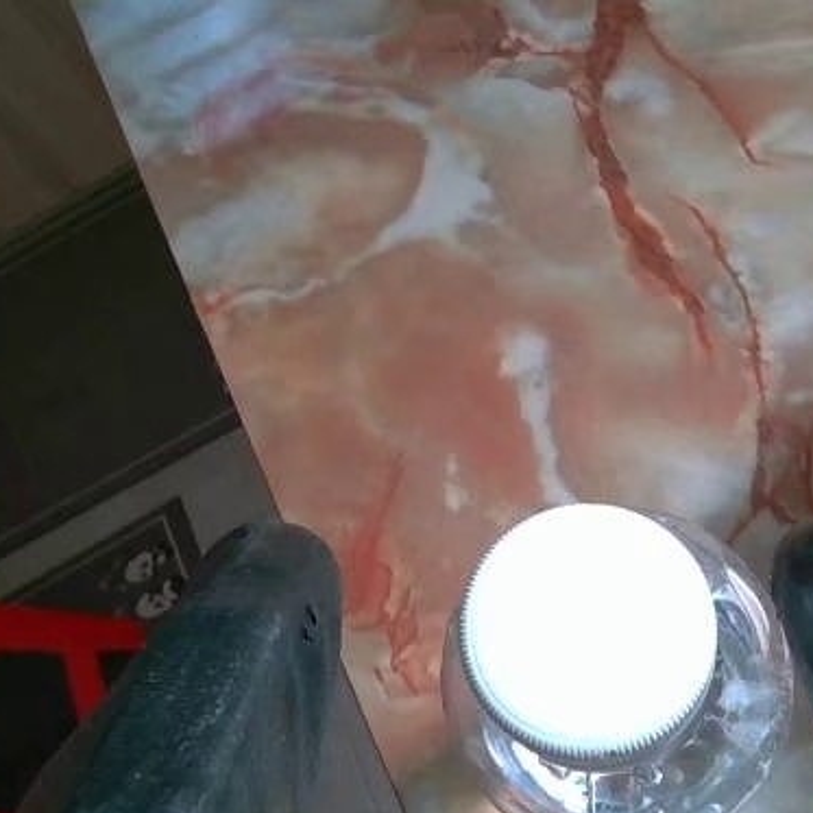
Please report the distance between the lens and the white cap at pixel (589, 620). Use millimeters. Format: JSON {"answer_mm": 93}
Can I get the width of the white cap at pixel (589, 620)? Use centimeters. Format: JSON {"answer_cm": 2.7}
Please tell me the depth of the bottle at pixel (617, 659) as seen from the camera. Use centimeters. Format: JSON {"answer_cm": 9.1}
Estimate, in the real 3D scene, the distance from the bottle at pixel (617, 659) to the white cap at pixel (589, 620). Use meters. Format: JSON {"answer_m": 0.005}
